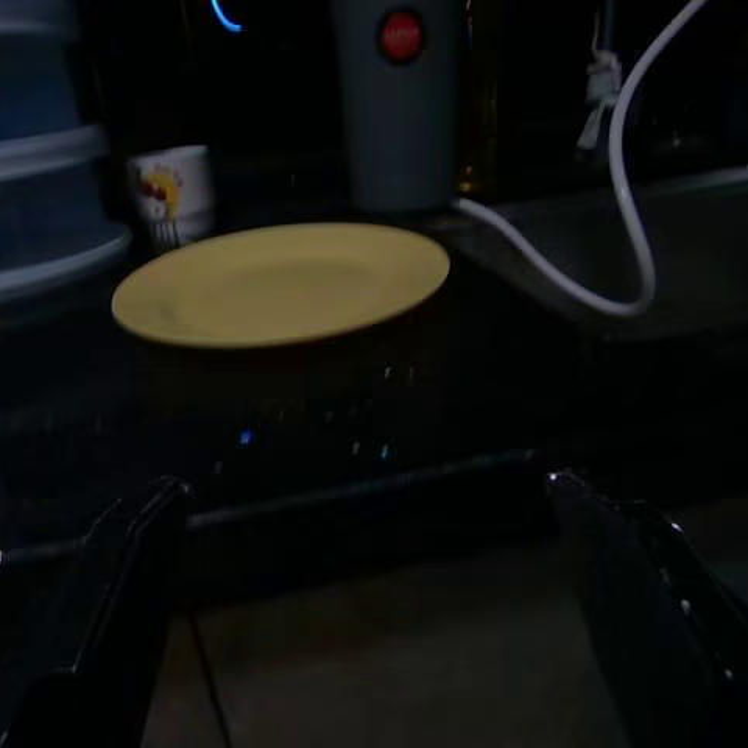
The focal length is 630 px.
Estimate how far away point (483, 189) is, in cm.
68.6
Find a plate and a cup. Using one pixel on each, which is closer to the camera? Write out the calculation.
Plate: at (307, 281), depth ≈ 45.0 cm
Cup: at (169, 179), depth ≈ 59.2 cm
Comparison: 45.0 < 59.2
Closer: plate
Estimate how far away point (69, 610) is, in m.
0.071
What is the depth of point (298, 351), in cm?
33.5
